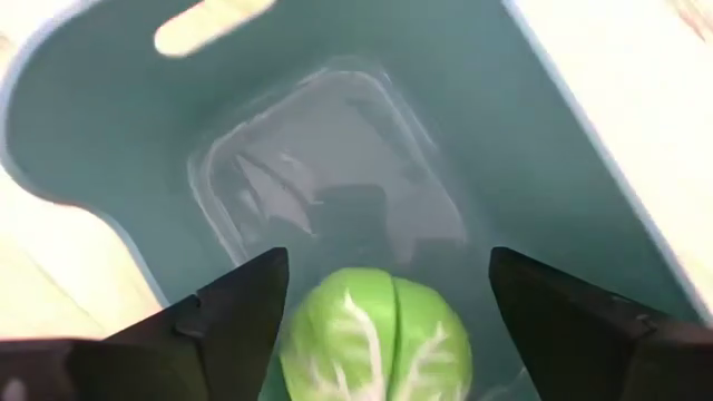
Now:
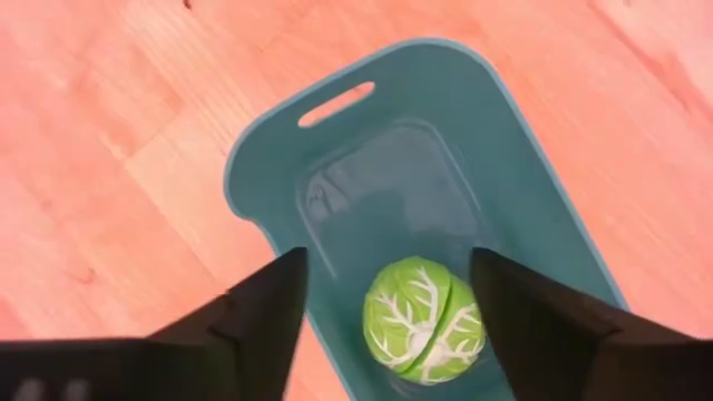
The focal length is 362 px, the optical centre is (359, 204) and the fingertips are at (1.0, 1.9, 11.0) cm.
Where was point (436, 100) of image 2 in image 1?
[376, 23]
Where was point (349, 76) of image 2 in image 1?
out of view
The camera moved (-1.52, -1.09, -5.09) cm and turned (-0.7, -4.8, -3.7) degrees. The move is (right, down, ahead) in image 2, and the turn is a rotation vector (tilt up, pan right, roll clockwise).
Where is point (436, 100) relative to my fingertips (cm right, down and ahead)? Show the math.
Same point in image 1: (376, 23)
Lens distortion: small
Without the rotation = (376, 23) rotated by (0.7, 4.8, 3.7) degrees = (419, 18)
Parallax in y = 18 − 100 = -82 px
Pixels from centre = 18 − 204 = -186 px
Depth = (focal length × move down − pixels from centre × move ahead) / parallax = (362 × (-1.09) − (-186) × (-5.09)) / (-82) = (-394.58 − 946.74) / (-82) = -1341.32 / (-82) = 16.4 cm
Right of the camera = (x − centre x) × depth / focal length = (436 − 359) × 16.4 / 362 = 3.5 cm
Down from the camera = (y − centre y) × depth / focal length = (100 − 204) × 16.4 / 362 = -4.7 cm
From the fingertips = (right, down, depth) − fingertips = (3.5, -4.7, 16.4) − (1.0, 1.9, 11.0) = (2.5, -6.6, 5.4) cm
Would the fingertips close on that exact spot? no
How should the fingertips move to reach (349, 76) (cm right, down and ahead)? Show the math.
Same point in image 1: out of view, so can't triangulate
Depth by eye ≈ 12.2 cm
Right of the camera = (x − centre x) × depth / focal length = (349 − 359) × 12.2 / 362 = -0.3 cm
Down from the camera = (y − centre y) × depth / focal length = (76 − 204) × 12.2 / 362 = -4.3 cm
From the fingertips = (right, down, depth) − fingertips = (-0.3, -4.3, 12.2) − (1.0, 1.9, 11.0) = (-1.3, -6.2, 1.2) cm
Would the fingertips close on that exact spot? no
